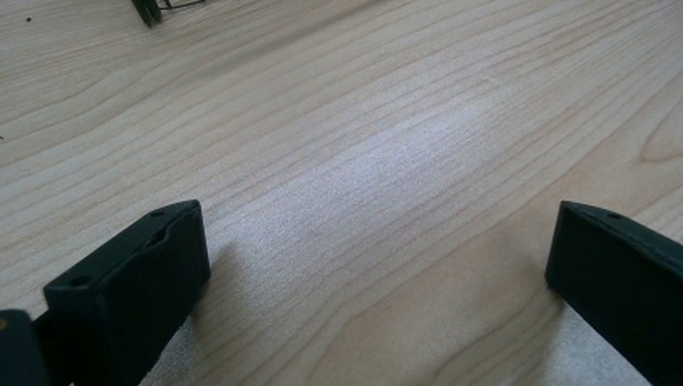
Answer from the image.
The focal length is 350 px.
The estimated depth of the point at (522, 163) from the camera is 11.5 cm.
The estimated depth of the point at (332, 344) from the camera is 9.1 cm.
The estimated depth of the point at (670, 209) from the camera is 10.8 cm.
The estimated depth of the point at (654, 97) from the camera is 12.8 cm.
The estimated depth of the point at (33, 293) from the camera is 9.6 cm.
